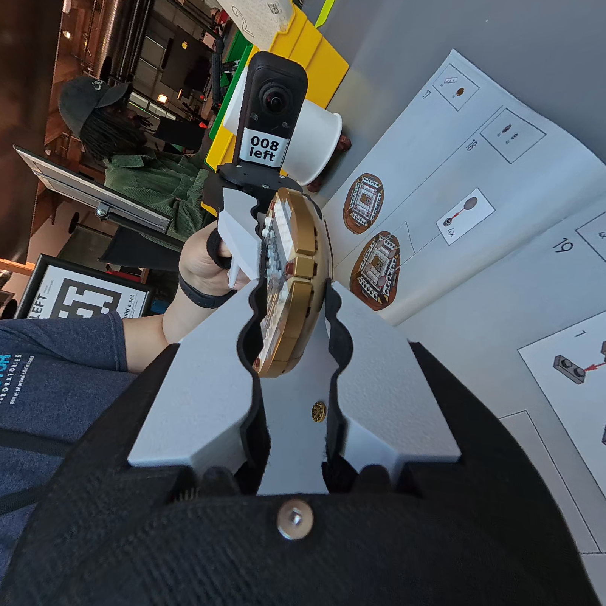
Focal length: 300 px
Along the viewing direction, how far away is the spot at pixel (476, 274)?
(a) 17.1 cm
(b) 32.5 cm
(a) 17.1 cm
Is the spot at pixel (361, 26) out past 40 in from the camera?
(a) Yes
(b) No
(b) No
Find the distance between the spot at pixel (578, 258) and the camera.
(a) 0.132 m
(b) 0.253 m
(a) 0.132 m
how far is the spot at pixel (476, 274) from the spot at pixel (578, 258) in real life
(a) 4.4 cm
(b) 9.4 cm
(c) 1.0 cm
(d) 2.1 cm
(a) 4.4 cm
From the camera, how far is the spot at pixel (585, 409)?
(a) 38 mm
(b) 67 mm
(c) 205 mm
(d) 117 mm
(d) 117 mm
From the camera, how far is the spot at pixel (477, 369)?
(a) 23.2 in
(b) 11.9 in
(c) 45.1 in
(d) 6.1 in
(d) 6.1 in
